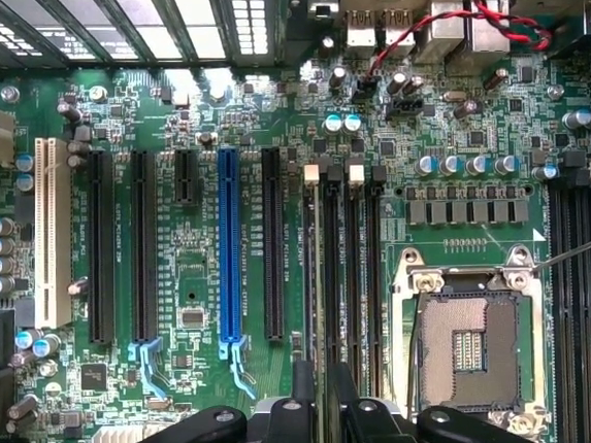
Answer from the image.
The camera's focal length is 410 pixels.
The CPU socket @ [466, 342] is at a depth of 7.9 inches.
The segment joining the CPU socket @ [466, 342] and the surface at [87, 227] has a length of 7.6 inches.
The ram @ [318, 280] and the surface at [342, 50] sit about 4.5 inches from each other.
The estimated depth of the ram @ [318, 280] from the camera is 7.7 inches.
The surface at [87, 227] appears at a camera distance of 7.6 inches.
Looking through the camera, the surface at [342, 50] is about 7.9 inches away.
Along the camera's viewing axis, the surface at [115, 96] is 7.8 inches out.
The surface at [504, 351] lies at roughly 7.9 inches from the camera.
